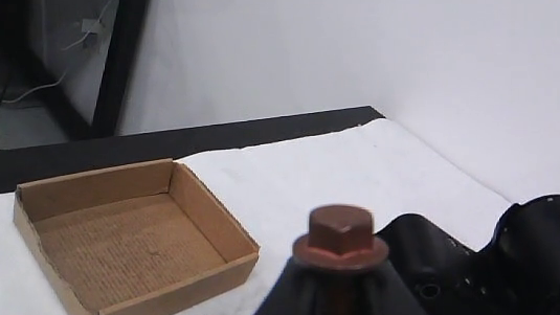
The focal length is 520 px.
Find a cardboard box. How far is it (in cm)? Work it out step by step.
Position in the image: (142, 240)
Opposite edges: (44, 272), (217, 199)
Apparent size = sqrt((217 - 44)^2 + (272 - 199)^2) = 188 px
Physical size: about 16.4 cm
Distance from the camera = focal length * physical size / apparent size = 520 * 16.4 / 188 = 45.4 cm
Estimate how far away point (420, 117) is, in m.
0.927
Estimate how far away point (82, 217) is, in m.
0.485
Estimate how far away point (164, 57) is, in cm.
142.2
